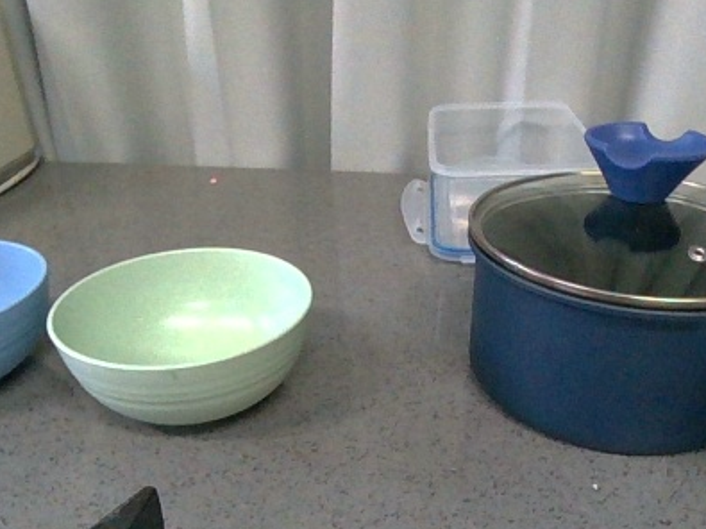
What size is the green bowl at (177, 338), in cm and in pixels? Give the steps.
Physical size ≈ 12.3 cm
Edge pixels: (50, 336), (302, 336)
Apparent size = 302 - 50 = 252 px
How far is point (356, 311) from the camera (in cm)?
48.1
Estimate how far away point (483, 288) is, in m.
0.367
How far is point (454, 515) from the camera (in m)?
0.315
